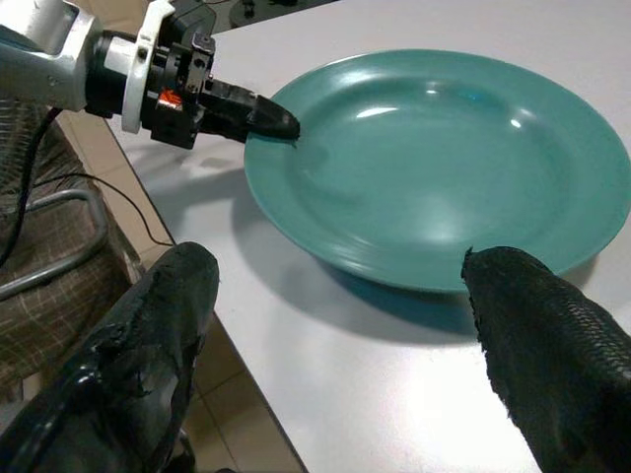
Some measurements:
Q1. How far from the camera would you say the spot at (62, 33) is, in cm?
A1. 22.2 cm

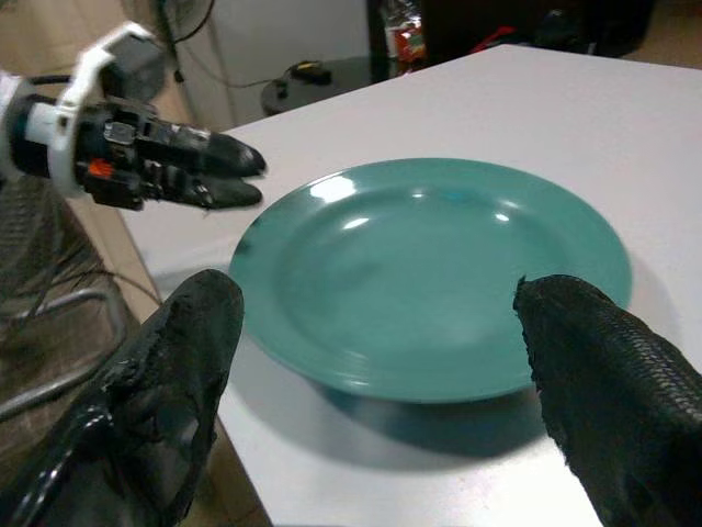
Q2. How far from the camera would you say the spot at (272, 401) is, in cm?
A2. 23.3 cm

